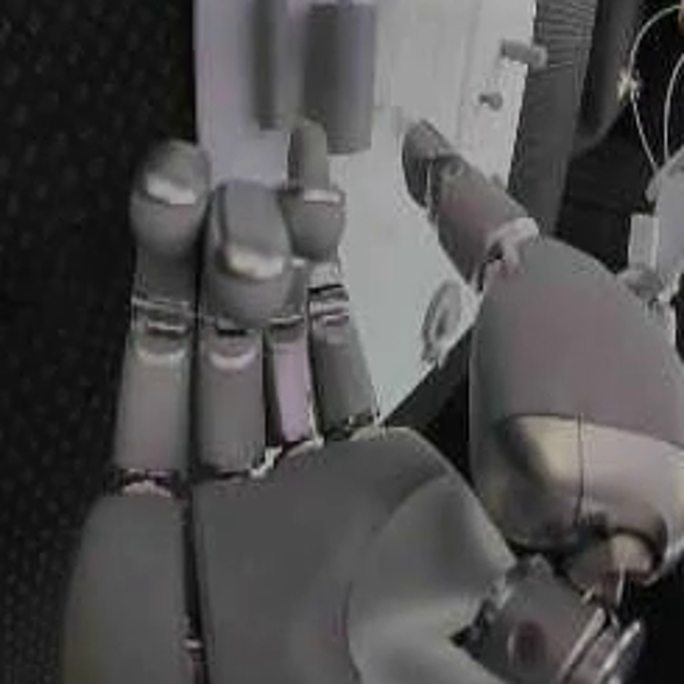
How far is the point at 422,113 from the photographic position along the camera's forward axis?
0.231 m

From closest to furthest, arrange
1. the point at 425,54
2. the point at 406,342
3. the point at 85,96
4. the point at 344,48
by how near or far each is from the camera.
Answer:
the point at 85,96 → the point at 344,48 → the point at 425,54 → the point at 406,342

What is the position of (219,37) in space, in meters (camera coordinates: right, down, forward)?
(-0.054, -0.096, 0.128)

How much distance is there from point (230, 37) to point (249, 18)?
12 mm

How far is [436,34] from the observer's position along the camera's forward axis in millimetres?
210

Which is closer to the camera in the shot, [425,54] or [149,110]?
[149,110]

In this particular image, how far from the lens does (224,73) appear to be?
0.451 ft

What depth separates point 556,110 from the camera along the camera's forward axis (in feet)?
1.544

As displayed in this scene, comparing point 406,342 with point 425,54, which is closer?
point 425,54

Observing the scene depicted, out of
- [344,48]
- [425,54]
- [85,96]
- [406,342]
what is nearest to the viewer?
[85,96]

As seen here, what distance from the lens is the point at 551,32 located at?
35.7cm

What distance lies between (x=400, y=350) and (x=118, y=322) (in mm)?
244

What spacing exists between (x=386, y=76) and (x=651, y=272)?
0.307m

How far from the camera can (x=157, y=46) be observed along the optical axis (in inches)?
4.57

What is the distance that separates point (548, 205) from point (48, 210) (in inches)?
28.16

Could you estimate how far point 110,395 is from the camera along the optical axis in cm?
16.9

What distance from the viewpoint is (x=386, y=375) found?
344 millimetres

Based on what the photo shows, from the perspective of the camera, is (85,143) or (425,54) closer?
(85,143)

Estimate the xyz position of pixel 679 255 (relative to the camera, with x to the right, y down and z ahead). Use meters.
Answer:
(0.330, -0.046, 0.271)

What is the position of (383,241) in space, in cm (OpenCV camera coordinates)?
(2.9, -5.6, 25.6)

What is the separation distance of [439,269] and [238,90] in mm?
243

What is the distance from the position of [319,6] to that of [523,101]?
12.69 inches

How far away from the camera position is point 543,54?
25.2 centimetres
